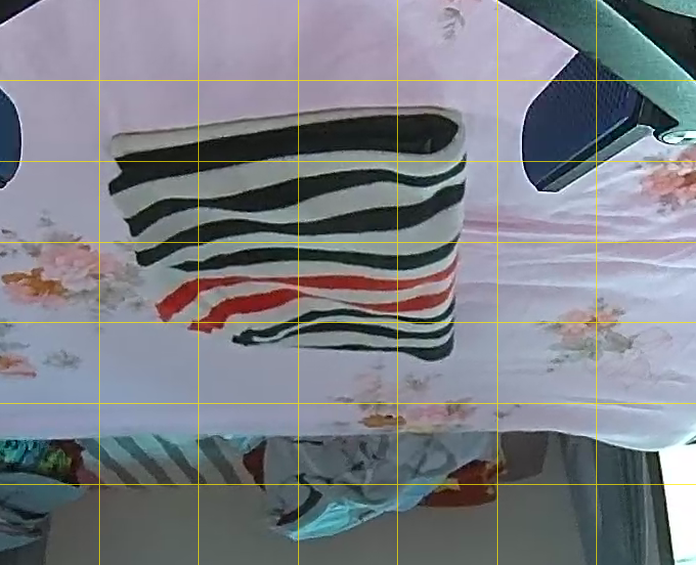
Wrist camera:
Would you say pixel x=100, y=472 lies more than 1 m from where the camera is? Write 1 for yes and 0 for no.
1
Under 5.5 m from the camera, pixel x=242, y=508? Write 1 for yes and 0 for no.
1
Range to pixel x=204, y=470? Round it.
2.1 m
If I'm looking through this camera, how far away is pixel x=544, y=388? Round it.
0.8 m
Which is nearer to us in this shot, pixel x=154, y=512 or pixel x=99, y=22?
pixel x=99, y=22
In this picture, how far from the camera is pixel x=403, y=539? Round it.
2.2 m
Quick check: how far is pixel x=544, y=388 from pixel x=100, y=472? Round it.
1.6 m
